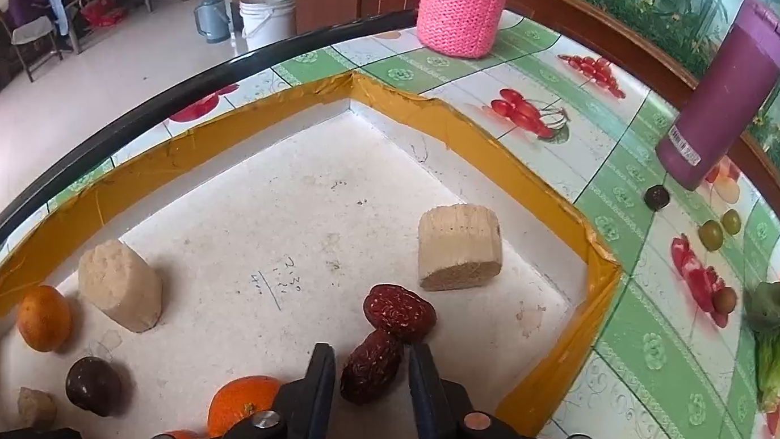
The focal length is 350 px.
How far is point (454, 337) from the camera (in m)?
0.145
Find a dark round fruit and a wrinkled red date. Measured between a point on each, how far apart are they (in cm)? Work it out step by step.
Dark round fruit: pixel (92, 383), depth ≈ 10.3 cm
Wrinkled red date: pixel (392, 309), depth ≈ 13.4 cm
Difference in the image plane ≈ 12.5 cm
Depth difference = 13.4 − 10.3 = 3.1 cm
Distance = √(difference in the image plane² + depth difference²) = √(12.5² + 3.1²) = 12.9 cm
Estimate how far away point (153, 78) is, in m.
1.538
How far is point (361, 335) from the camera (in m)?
0.143
